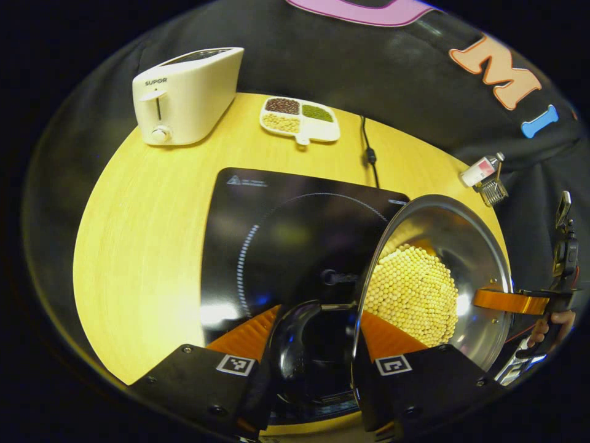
Operator: please estimate depth for the surface at <440, 215>
Robot: Roughly 0.173 meters
Operator: At which pixel can you see the shiny steel pot, and how far away, in m? It may not be in the frame, in which case answer 'n/a'.
Robot: <463, 245>, 0.186 meters
Operator: Compared with the white divided dish, is the surface at <418, 175> closer to the camera? Write 1 for yes and 0 for no. It may not be in the frame, in which case answer 'n/a'.
Robot: 0
Operator: How far off is the black induction cooktop @ <267, 239> from whoever took this picture? It may not be in the frame, in which case answer 'n/a'.
Robot: Roughly 0.186 meters
